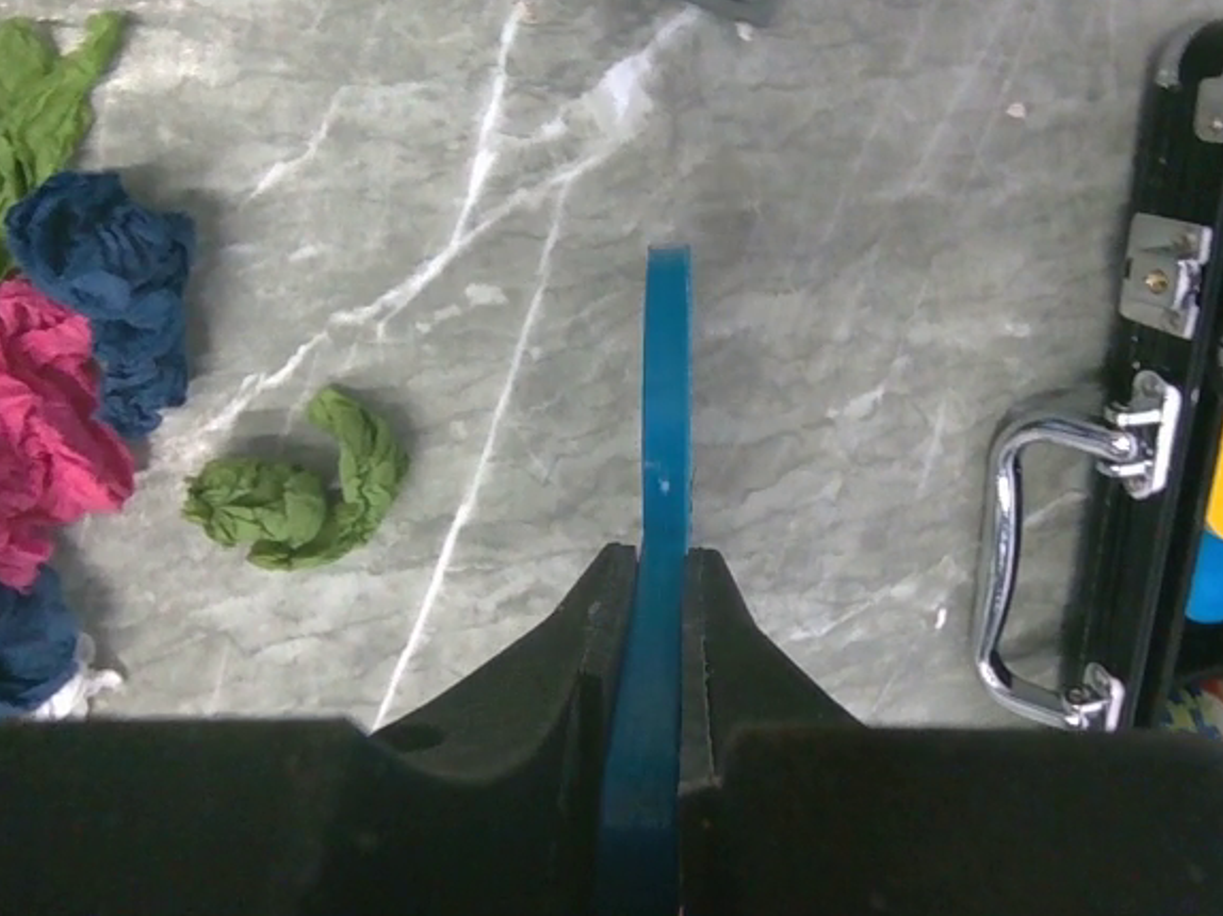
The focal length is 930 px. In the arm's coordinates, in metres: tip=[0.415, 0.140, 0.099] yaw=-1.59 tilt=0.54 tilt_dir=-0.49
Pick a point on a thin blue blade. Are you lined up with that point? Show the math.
Thin blue blade: at (638, 806)
Where the gripper would land: (580, 389)
Offset right in the image ≈ -0.015 m (as if seen from straight overhead; perspective puts the point's pixel right of the landing spot)
Offset up in the image ≈ 0.009 m (as if seen from straight overhead; perspective puts the point's pixel below the landing spot)
Image right, in the arm's axes = (cos(yaw), sin(yaw)) = (cos(-1.59), sin(-1.59)) = (-0.019, -1.000)
Image up, in the arm's axes = (-sin(yaw), cos(yaw)) = (1.000, -0.019)
Move = offset right · image right + offset up · image up = -0.015 · (-0.019, -1.000) + 0.009 · (1.000, -0.019) = (0.009, 0.015) m
Target = tip + move = (0.415, 0.140) + (0.009, 0.015) = (0.424, 0.155) m
Distance to move = √(0.009² + 0.015²) = 0.017 m
Lined up (within 0.02 m)? 0.017 < 0.02, so yes
